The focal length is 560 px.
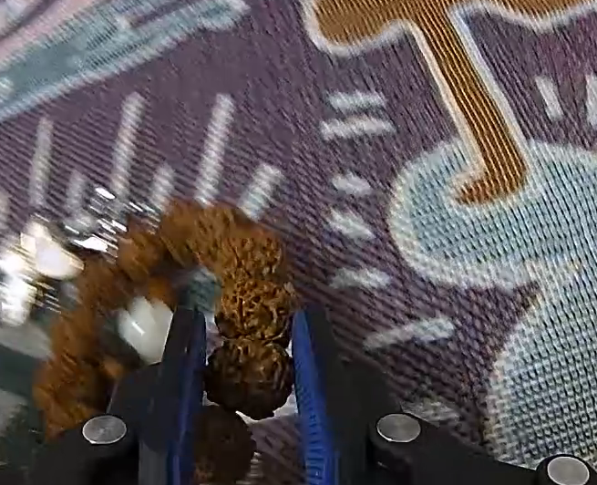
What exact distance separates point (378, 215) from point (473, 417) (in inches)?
2.77

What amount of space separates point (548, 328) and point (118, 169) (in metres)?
0.169

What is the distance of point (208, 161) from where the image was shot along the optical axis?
8.19 inches

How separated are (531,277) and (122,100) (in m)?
0.186

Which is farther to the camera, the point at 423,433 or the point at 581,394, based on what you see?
the point at 581,394

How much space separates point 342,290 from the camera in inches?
6.66

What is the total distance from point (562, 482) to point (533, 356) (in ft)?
0.253

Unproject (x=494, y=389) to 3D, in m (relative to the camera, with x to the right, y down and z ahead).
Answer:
(0.053, 0.040, 0.143)

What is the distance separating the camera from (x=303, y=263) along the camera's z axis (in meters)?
0.177

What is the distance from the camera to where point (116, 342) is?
15.5cm

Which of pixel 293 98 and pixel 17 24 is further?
pixel 17 24

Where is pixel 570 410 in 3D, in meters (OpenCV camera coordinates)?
(0.073, 0.046, 0.134)

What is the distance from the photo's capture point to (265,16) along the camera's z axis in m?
0.243

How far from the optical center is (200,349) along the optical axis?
0.356 feet

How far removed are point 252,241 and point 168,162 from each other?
8.0 cm

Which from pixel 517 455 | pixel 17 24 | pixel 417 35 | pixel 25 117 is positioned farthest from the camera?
pixel 17 24

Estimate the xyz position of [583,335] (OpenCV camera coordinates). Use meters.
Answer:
(0.080, 0.028, 0.143)

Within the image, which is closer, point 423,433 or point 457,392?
point 423,433

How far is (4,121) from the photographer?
0.853 feet

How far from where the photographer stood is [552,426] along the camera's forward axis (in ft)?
0.437

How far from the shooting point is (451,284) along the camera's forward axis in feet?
0.528

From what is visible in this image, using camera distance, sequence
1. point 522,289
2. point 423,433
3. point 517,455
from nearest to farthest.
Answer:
point 423,433 → point 517,455 → point 522,289
